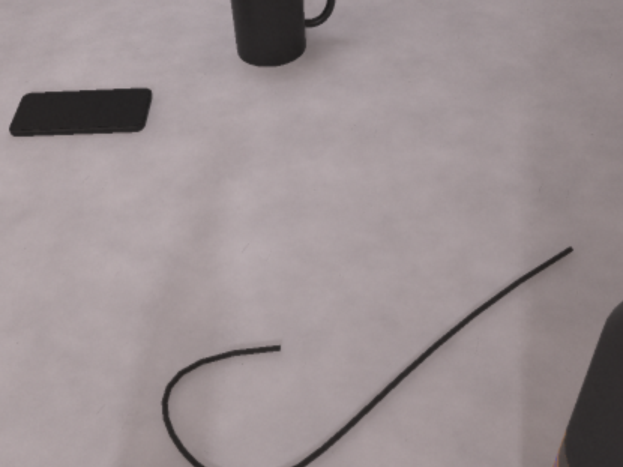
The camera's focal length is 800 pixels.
**what depth is the mug at (272, 5) at
I need it in cm. Round it. Don't use digits.**
Eighty-six centimetres.

**The spot at (428, 51) closer than 60 centimetres to the lens? Return a boolean.**
False

**how far is it the mug at (272, 5) to the spot at (349, 114)
I need it in cm. Round it. Don't use digits.**
Fourteen centimetres.

**Please tell me the depth of the spot at (108, 394) as seen from the camera. I need it in cm. Round it. Don't use digits.**
Sixty-one centimetres.

**Find the distance between the spot at (290, 45) and the spot at (75, 446). I need it in cm. Round it. Don't use digits.**
Fifty-one centimetres.

**Give the 3D distance separating the spot at (108, 394) and the spot at (188, 230). I need it in cm. Round it. Don't use digits.**
Eighteen centimetres.

**Distance of the spot at (75, 446) from the lens (cm)? Round it. Don't use digits.**
Fifty-eight centimetres.

